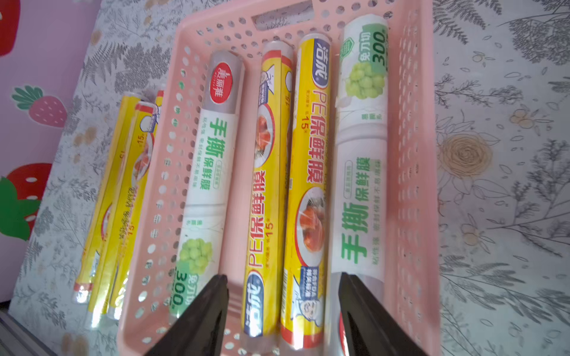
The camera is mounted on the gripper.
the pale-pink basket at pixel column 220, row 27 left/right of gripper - Left
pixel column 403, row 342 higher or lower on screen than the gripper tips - Lower
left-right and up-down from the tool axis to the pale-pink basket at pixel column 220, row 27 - Left: 0.073 m; up: 0.127 m
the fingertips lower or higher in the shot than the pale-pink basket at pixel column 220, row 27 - Lower
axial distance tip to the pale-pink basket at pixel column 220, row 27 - 0.217 m
